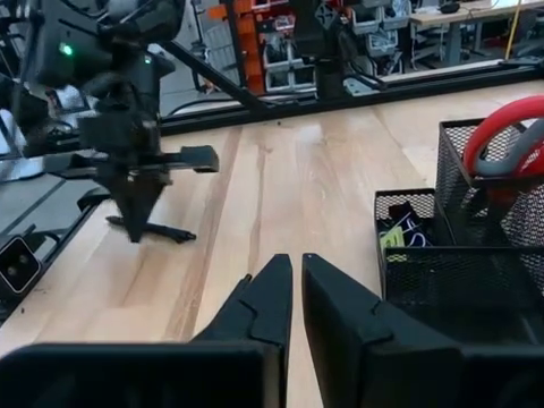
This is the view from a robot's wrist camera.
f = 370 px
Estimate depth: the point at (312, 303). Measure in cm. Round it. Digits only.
9

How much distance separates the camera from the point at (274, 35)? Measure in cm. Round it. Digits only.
216

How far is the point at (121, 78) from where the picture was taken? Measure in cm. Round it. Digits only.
35

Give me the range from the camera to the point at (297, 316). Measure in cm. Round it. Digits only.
28

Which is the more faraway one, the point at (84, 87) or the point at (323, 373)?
point at (84, 87)

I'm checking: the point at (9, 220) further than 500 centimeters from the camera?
No.

